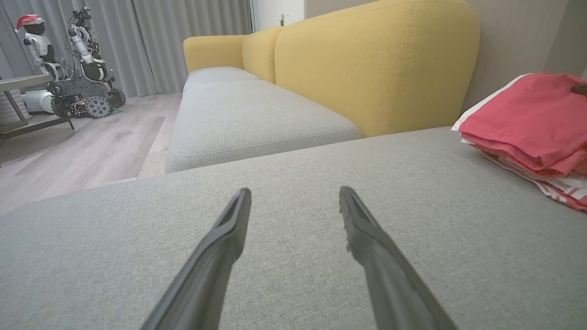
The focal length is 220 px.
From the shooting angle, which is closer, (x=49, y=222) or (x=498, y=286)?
(x=498, y=286)

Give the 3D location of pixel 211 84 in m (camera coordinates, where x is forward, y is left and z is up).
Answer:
(1.318, 0.481, 0.537)

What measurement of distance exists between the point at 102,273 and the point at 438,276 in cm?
30.1

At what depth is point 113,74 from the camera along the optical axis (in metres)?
2.878

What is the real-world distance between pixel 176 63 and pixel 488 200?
12.282ft

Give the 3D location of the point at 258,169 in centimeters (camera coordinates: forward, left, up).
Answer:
(36.3, 5.6, 0.8)

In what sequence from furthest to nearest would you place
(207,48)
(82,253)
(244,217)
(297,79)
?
(207,48), (297,79), (82,253), (244,217)

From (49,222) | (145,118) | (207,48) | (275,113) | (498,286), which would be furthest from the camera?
(207,48)

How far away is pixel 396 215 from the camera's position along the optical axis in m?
0.250

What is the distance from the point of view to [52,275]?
200mm

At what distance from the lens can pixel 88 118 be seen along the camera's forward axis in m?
2.161

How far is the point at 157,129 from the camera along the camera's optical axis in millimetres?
1761

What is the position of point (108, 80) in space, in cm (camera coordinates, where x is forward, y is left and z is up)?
(232.0, 196.7, 101.0)

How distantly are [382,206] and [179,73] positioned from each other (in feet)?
12.086

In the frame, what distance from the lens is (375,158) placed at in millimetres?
373

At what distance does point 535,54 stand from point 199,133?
2.923ft

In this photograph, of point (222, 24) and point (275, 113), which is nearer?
point (275, 113)

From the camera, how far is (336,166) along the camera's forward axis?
0.355m

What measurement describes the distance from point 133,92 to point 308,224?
378.8 cm

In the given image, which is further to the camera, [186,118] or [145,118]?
[145,118]

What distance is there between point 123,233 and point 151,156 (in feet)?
4.192

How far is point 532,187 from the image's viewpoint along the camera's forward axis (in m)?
0.292

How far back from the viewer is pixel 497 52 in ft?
1.983
